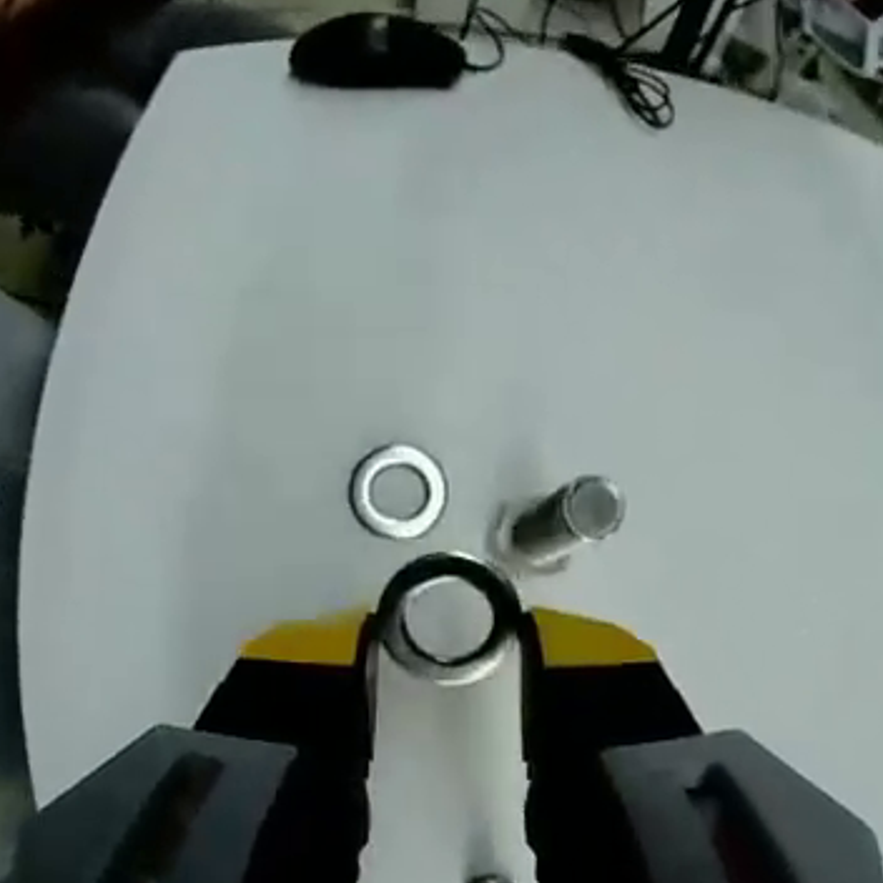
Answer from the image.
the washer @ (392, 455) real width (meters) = 0.035
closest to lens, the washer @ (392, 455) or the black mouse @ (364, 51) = washer
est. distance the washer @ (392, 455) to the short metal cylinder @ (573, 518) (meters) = 0.088
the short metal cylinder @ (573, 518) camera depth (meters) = 0.131
